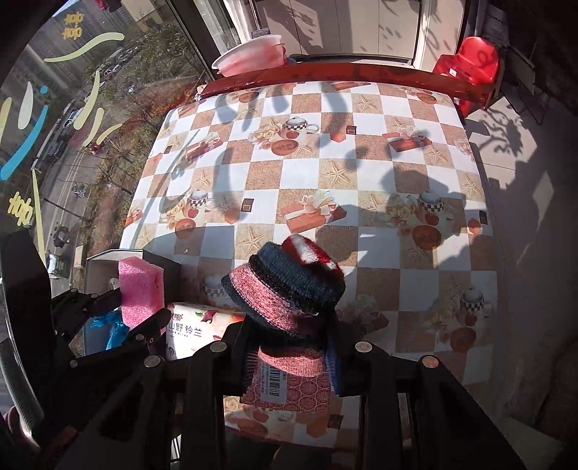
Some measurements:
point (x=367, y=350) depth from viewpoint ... 2.8 inches.
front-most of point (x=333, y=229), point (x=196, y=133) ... Point (x=333, y=229).
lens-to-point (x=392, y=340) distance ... 10.9 inches.
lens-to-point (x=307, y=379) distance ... 6.0 inches.
